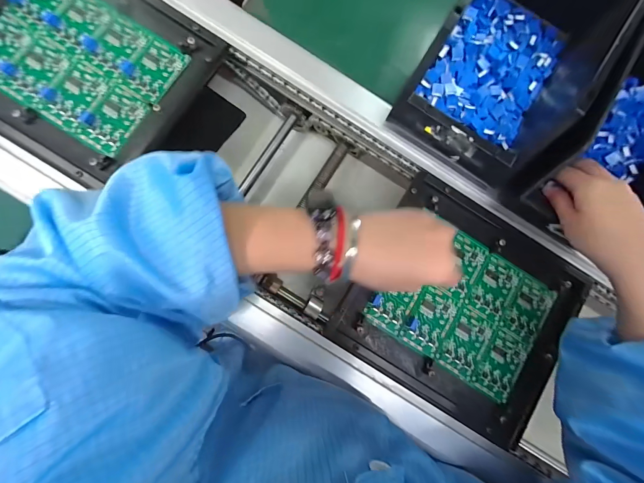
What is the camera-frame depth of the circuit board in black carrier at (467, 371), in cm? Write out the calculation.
Edge pixels: (346, 289), (536, 407)
Actual size across the line of sight ≈ 27.6 cm
Apparent size = √((536 - 346)² + (407 - 289)²) = 224 px
Focal length ≈ 300 px
Depth = focal length · actual size / apparent size = 300 · 27.6 / 224 = 37.0 cm
